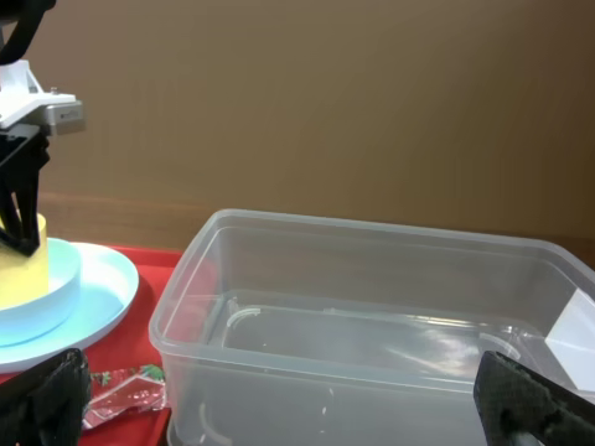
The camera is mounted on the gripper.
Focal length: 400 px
1. From the gripper's fingertips, what is the position of the small yellow cup, in cm? Axes: x right, y down, z forward.
-22.6, 1.1, 22.6
